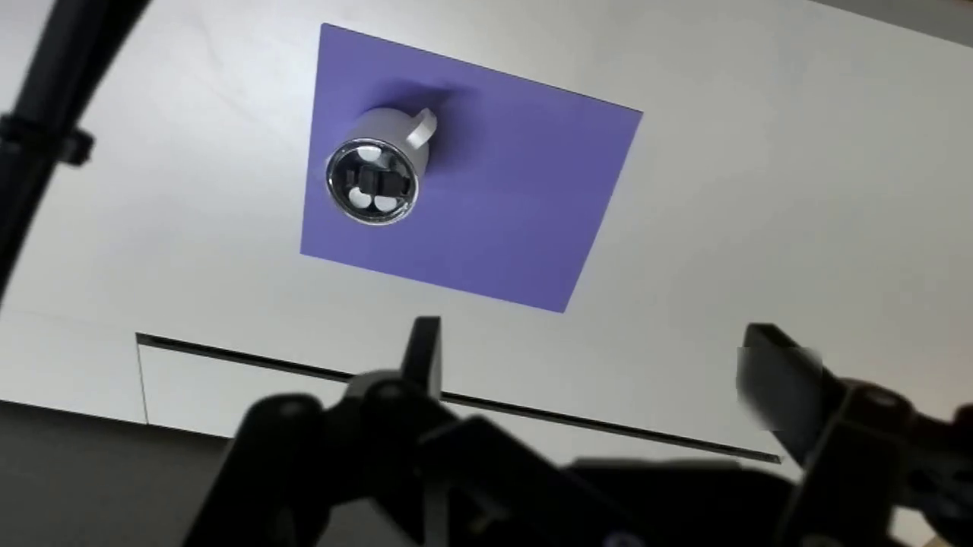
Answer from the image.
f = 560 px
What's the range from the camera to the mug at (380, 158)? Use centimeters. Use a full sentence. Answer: The estimated depth of the mug at (380, 158) from the camera is 51.1 cm.
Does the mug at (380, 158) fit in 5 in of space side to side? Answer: yes
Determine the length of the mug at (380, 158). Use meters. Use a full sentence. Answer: The longest measurement of the mug at (380, 158) is around 0.114 m.
